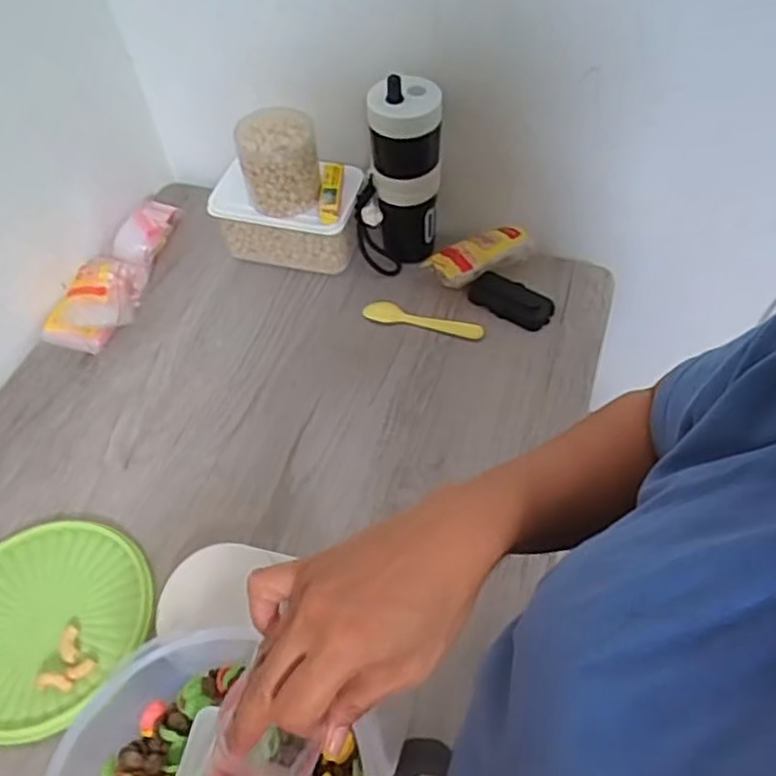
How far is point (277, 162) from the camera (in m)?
0.837
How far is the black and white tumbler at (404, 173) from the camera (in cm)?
87.4
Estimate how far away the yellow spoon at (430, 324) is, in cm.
89.2
